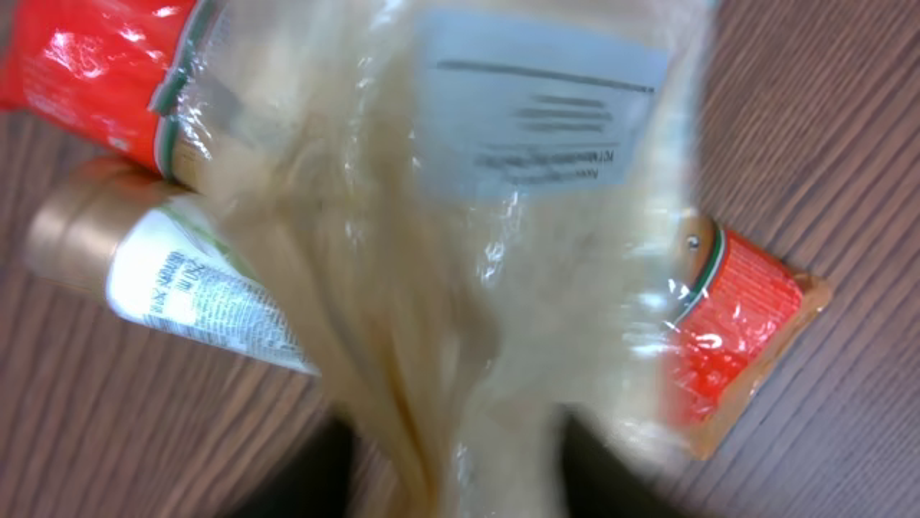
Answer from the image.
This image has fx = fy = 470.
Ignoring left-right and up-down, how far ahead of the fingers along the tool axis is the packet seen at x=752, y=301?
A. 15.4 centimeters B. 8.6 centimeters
B
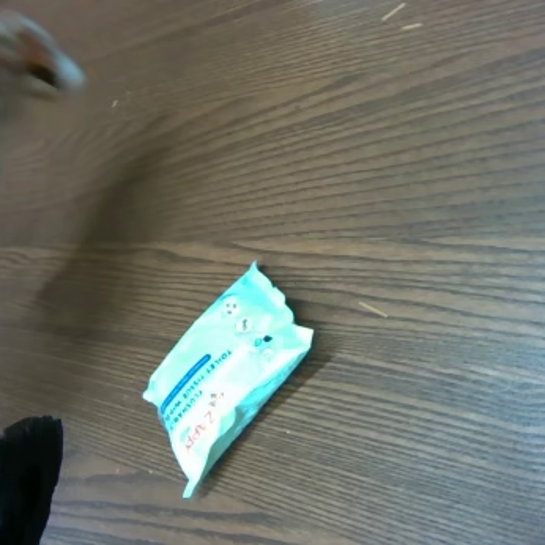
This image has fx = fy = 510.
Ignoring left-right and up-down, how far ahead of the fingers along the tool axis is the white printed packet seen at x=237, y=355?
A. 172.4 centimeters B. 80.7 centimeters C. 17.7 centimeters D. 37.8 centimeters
C
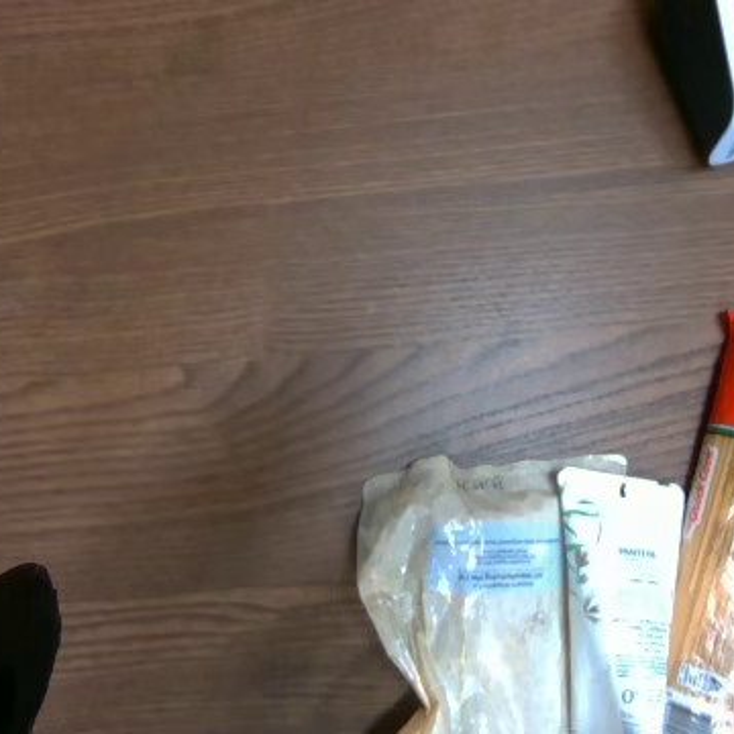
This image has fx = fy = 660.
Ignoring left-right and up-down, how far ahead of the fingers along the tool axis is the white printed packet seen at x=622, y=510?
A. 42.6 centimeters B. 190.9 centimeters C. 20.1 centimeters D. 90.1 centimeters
C
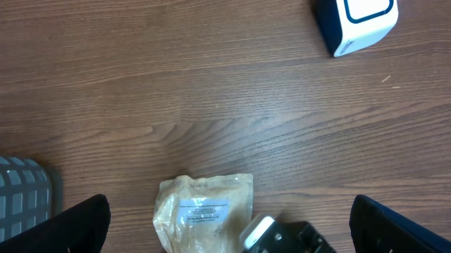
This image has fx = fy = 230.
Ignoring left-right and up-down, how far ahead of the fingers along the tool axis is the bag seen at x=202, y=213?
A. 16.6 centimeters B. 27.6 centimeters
A
